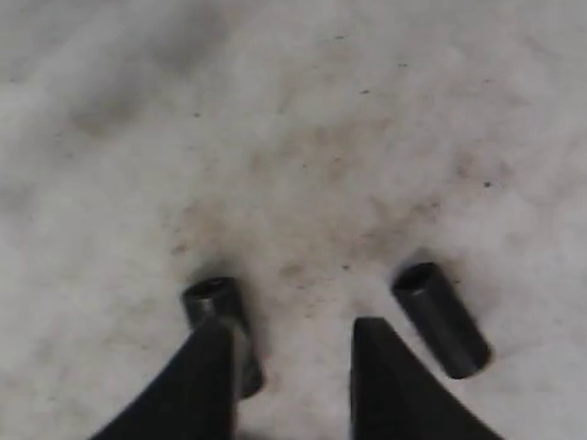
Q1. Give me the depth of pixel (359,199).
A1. 20.1 cm.

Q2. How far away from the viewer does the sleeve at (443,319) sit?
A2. 19.8 cm.

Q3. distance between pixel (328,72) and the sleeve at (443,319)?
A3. 8.5 cm.

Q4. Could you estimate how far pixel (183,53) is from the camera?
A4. 18.3 cm.

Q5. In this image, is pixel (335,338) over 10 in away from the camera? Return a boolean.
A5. False

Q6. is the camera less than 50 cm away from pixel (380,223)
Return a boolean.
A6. True

